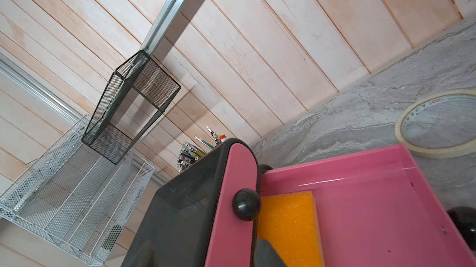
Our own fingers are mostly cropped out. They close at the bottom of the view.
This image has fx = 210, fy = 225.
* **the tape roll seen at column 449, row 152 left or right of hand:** right
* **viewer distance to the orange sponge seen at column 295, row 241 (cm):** 23.5
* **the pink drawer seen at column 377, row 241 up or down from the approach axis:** down
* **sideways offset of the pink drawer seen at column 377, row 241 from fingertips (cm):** right by 16.7
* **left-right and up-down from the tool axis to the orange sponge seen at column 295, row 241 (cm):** right by 9.5, down by 11.8
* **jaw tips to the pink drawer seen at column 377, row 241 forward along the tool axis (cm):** 8.2
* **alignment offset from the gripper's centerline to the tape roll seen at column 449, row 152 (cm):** right by 27.0, down by 3.8
